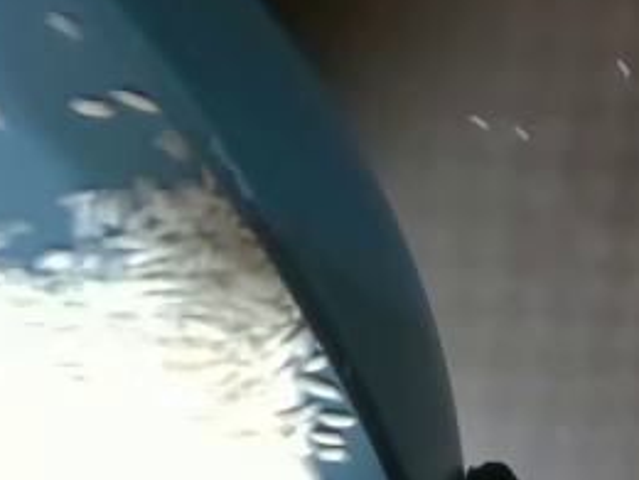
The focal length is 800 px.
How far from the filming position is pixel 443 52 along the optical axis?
0.252 m

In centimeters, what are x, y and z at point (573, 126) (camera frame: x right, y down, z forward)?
(8.4, -3.7, 25.5)

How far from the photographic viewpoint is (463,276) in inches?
10.60

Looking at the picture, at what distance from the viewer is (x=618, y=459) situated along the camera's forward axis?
0.283 m

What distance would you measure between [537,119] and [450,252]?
0.173ft

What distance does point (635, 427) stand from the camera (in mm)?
279

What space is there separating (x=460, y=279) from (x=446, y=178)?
3.5 cm

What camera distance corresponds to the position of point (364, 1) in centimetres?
24.9

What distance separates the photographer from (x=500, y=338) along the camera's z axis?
0.274 meters

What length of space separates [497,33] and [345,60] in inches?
1.95

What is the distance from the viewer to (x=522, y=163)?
0.849 feet

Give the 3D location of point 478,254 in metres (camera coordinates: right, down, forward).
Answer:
(0.054, 0.005, 0.267)

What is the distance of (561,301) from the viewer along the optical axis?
269mm

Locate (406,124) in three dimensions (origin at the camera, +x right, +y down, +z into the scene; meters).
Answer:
(0.029, -0.038, 0.258)

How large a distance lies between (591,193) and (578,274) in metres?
0.029

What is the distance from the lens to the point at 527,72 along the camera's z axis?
252 mm
